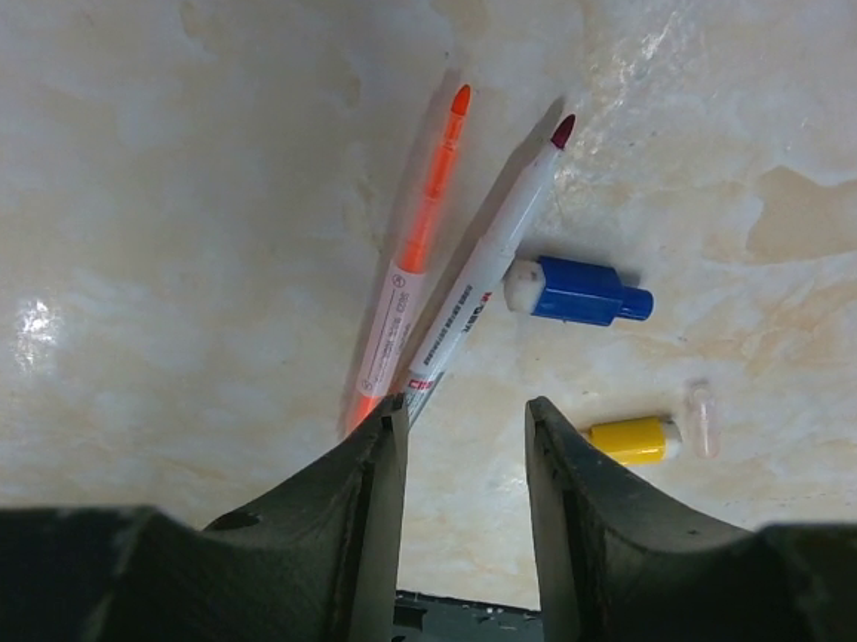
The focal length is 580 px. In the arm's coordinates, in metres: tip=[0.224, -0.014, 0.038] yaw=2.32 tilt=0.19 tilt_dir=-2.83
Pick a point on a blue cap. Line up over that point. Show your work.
Blue cap: at (584, 292)
Spot straight below the gripper: (463, 352)
Gap right in the image ≈ 0.031 m
Gap up in the image ≈ 0.023 m
Image right, in the arm's axes = (cos(yaw), sin(yaw)) = (cos(2.32), sin(2.32)) = (-0.681, 0.732)
Image up, in the arm's axes = (-sin(yaw), cos(yaw)) = (-0.732, -0.681)
Move = gap right * image right + gap up * image up = 0.031 * (-0.681, 0.732) + 0.023 * (-0.732, -0.681) = (-0.038, 0.007) m
Goal = tip + move = (0.224, -0.014) + (-0.038, 0.007) = (0.186, -0.007) m
Length of the move = sqrt((-0.038)^2 + 0.007^2) = 0.039 m
Lined up to begin with (within 0.02 m)? 0.039 >= 0.02, so no
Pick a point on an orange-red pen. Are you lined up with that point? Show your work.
Orange-red pen: at (401, 295)
Spot straight below the gripper: (463, 352)
Gap right in the image ≈ -0.016 m
Gap up in the image ≈ 0.019 m
Image right, in the arm's axes = (cos(yaw), sin(yaw)) = (cos(2.32), sin(2.32)) = (-0.681, 0.732)
Image up, in the arm's axes = (-sin(yaw), cos(yaw)) = (-0.732, -0.681)
Move = gap right * image right + gap up * image up = -0.016 * (-0.681, 0.732) + 0.019 * (-0.732, -0.681) = (-0.003, -0.025) m
Goal = tip + move = (0.224, -0.014) + (-0.003, -0.025) = (0.221, -0.039) m
Length of the move = sqrt((-0.003)^2 + (-0.025)^2) = 0.025 m
Lined up (within 0.02 m)? 0.025 >= 0.02, so no
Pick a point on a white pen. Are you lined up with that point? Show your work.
White pen: at (492, 255)
Spot straight below the gripper: (463, 352)
Gap right in the image ≈ 0.008 m
Gap up in the image ≈ 0.034 m
Image right, in the arm's axes = (cos(yaw), sin(yaw)) = (cos(2.32), sin(2.32)) = (-0.681, 0.732)
Image up, in the arm's axes = (-sin(yaw), cos(yaw)) = (-0.732, -0.681)
Move = gap right * image right + gap up * image up = 0.008 * (-0.681, 0.732) + 0.034 * (-0.732, -0.681) = (-0.030, -0.017) m
Goal = tip + move = (0.224, -0.014) + (-0.030, -0.017) = (0.194, -0.031) m
Length of the move = sqrt((-0.030)^2 + (-0.017)^2) = 0.034 m
Lined up (within 0.02 m)? 0.034 >= 0.02, so no
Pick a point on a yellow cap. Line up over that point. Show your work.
Yellow cap: at (641, 441)
Spot straight below the gripper: (463, 352)
Gap right in the image ≈ 0.061 m
Gap up in the image ≈ -0.047 m
Image right, in the arm's axes = (cos(yaw), sin(yaw)) = (cos(2.32), sin(2.32)) = (-0.681, 0.732)
Image up, in the arm's axes = (-sin(yaw), cos(yaw)) = (-0.732, -0.681)
Move = gap right * image right + gap up * image up = 0.061 * (-0.681, 0.732) + (-0.047) * (-0.732, -0.681) = (-0.007, 0.077) m
Goal = tip + move = (0.224, -0.014) + (-0.007, 0.077) = (0.217, 0.063) m
Length of the move = sqrt((-0.007)^2 + 0.077^2) = 0.077 m
Lined up to begin with (within 0.02 m)? 0.077 >= 0.02, so no
